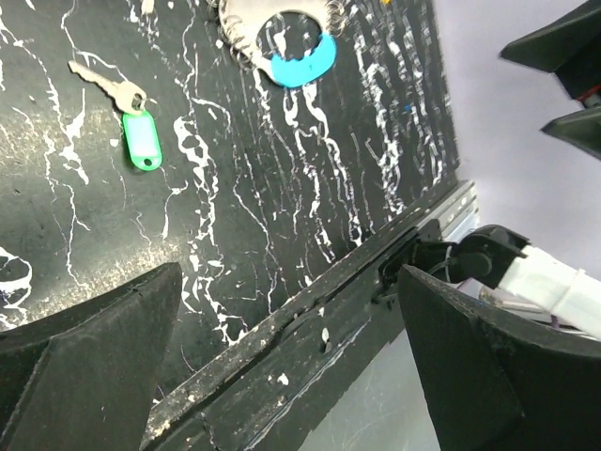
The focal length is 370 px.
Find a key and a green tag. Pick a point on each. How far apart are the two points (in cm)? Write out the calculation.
Key: at (128, 96), depth ≈ 26.8 cm
Green tag: at (145, 154), depth ≈ 26.9 cm
Offset across the image ≈ 4.5 cm
Depth offset = 26.9 - 26.8 = 0.1 cm
Straight-line distance = sqrt(offset across the image^2 + depth offset^2) = sqrt(4.5^2 + 0.1^2) = 4.5 cm
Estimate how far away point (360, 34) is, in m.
0.48
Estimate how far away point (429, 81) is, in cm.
63.4
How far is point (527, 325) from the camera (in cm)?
8.6
